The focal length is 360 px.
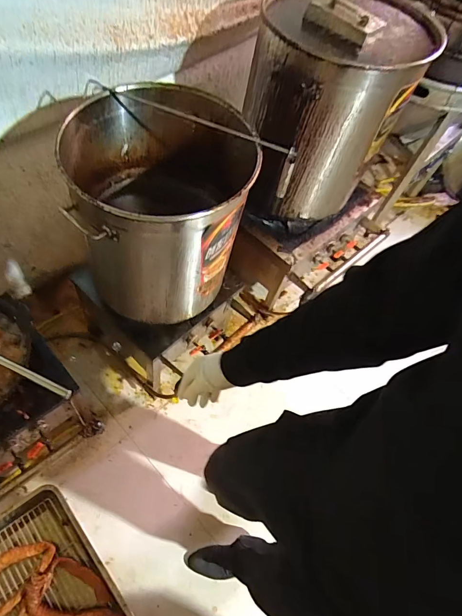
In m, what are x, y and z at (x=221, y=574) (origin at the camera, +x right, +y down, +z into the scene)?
(-0.036, 0.892, 1.065)

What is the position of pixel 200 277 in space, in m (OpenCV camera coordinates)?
(-0.097, -0.067, 0.988)

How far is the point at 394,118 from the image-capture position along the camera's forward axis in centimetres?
126.6

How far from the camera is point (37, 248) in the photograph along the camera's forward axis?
145.1 centimetres

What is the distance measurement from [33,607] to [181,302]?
853 mm

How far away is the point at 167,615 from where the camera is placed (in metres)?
0.994

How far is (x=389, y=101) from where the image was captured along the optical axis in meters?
1.211

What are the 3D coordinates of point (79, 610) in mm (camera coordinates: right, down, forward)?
(-365, 732, 701)

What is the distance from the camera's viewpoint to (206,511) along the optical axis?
3.880ft

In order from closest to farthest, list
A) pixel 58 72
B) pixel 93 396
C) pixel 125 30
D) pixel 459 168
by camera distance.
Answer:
1. pixel 58 72
2. pixel 125 30
3. pixel 93 396
4. pixel 459 168

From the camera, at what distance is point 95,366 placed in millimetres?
1432

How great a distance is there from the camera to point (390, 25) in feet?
4.213

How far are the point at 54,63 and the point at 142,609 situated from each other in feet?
5.406

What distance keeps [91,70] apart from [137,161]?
294 millimetres

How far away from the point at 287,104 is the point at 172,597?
1554 millimetres

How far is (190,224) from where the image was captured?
79.8 cm

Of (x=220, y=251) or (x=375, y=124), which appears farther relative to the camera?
(x=375, y=124)

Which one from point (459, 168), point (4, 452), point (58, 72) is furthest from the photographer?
point (459, 168)

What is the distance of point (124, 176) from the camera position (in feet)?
3.754

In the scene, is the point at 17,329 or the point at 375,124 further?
the point at 375,124

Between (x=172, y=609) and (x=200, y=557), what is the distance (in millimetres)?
183

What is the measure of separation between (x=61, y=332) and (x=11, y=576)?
96.0cm
